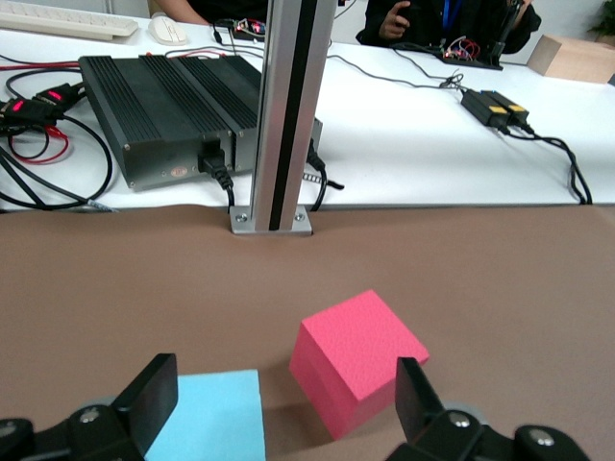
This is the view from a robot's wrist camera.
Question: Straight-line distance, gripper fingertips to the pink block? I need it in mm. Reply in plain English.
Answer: Distance from the fingertips to the pink block: 72 mm.

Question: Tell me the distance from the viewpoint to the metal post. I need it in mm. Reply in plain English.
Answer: The depth of the metal post is 245 mm.

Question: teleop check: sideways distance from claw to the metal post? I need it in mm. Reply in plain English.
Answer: The sideways correction needed to align the end effector with the metal post is 3 mm right.

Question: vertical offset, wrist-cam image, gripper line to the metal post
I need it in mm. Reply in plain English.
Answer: Relative to where the jaws point in the wrist view, the metal post is 194 mm up.

